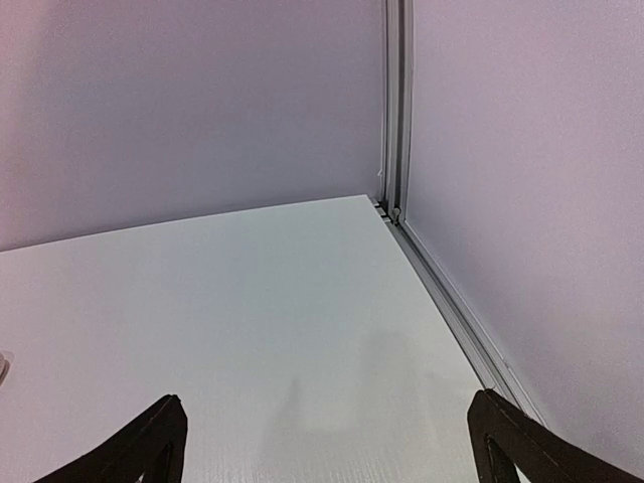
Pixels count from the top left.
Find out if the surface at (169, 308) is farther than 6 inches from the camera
Yes.

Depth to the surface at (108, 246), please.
15.8 inches.

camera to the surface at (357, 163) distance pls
19.1 inches.

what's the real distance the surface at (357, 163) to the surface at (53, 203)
18.3 inches.

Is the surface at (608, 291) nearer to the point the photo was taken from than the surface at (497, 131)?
Yes.

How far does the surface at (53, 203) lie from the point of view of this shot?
16.0 inches.

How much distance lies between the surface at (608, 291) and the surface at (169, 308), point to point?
14.1 inches.

